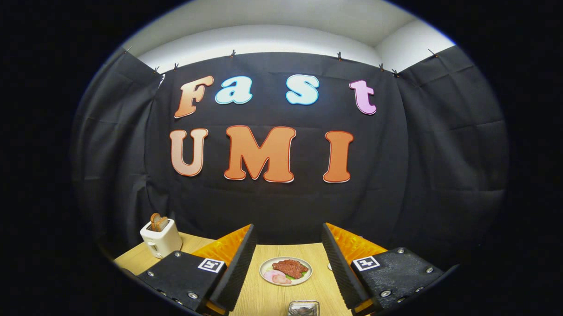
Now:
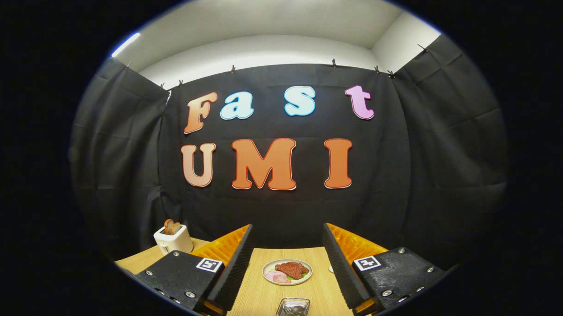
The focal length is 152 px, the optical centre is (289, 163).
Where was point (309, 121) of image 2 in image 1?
[311, 111]
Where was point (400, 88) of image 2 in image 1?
[403, 87]
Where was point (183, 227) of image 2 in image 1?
[170, 221]
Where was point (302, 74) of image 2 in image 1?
[306, 64]
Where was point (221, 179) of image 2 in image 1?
[213, 168]
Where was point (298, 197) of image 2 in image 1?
[295, 191]
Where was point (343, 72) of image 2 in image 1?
[349, 66]
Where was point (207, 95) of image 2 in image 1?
[203, 78]
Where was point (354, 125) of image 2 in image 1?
[356, 119]
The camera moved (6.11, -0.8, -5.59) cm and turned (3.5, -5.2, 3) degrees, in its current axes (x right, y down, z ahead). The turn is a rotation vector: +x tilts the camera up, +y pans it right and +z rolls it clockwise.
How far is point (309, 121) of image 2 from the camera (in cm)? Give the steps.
Same point in image 1: (311, 111)
Lens distortion: too large to triangulate
Estimated depth ≈ 87.3 cm
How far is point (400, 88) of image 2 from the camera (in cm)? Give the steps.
Same point in image 1: (403, 87)
Lens distortion: too large to triangulate
Estimated depth ≈ 80.5 cm
